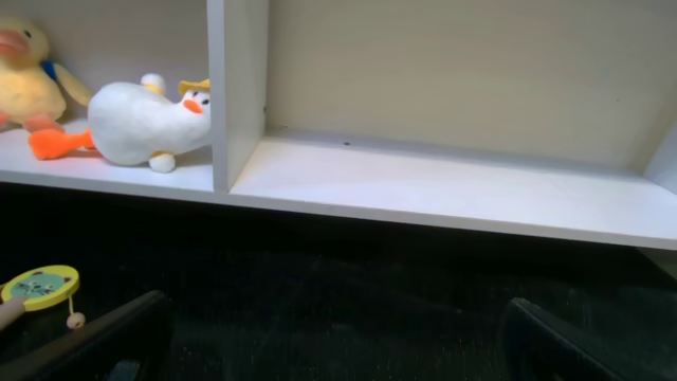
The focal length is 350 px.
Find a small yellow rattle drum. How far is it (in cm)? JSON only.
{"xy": [38, 288], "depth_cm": 28.1}
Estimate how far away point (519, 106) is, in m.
0.47
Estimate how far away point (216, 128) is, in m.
0.28
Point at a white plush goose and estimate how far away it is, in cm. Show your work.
Pixel: (148, 121)
Opposite edges: (116, 163), (125, 83)
Size in pixels = √((125 − 116)² + (163 − 83)²) = 81 px
True size ≈ 7.3 cm
Distance from the camera = focal length × true size ÷ size in pixels = 350 × 7.3 ÷ 81 = 31.5 cm
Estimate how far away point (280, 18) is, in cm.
41.0
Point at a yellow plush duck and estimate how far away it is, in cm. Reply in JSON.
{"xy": [25, 69], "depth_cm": 35.9}
